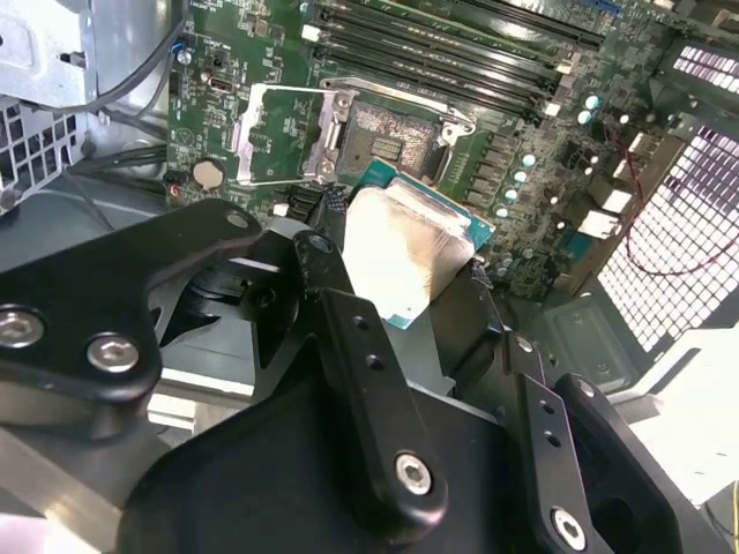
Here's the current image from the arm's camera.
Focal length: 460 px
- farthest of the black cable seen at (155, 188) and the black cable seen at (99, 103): the black cable seen at (155, 188)
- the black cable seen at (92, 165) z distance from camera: 319 millimeters
